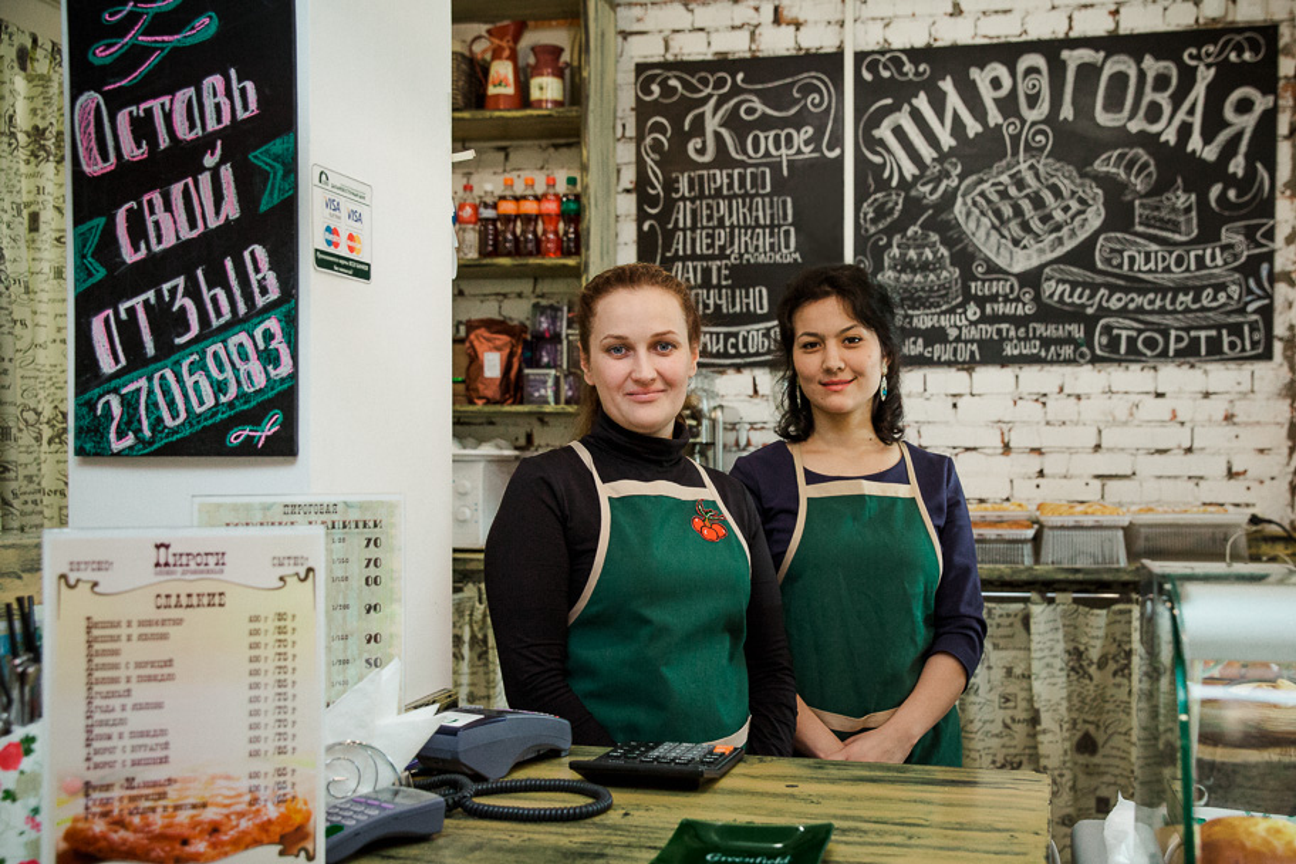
Input: Please tell me whether the green ceramic ashtray at column 739, row 856 or the coiled phone cord at column 473, row 789 is farther from the camera.
Output: the coiled phone cord
Input: Please tell me whether the point at column 139, row 785 or the point at column 159, row 346 is farther from the camera.
Output: the point at column 159, row 346
Input: Please tell me whether the point at column 121, row 87 or the printed menu card at column 181, row 719 is farther from the camera.
Output: the point at column 121, row 87
Input: i need the depth for the point at column 138, row 606
[mm]
Output: 1055 mm
Input: need distance the point at column 138, row 606 to the green ceramic ashtray at column 739, row 856
[mm]
Output: 532 mm
